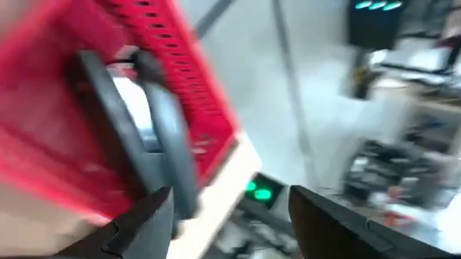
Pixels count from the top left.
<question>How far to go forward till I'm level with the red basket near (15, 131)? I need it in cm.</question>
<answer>Roughly 4.9 centimetres.</answer>
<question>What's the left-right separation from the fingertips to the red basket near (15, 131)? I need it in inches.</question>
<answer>It's 4.8 inches to the left.</answer>
